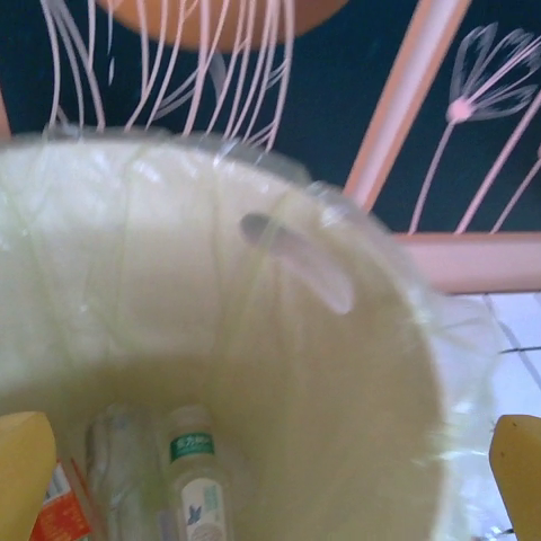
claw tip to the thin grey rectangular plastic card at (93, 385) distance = not in the image
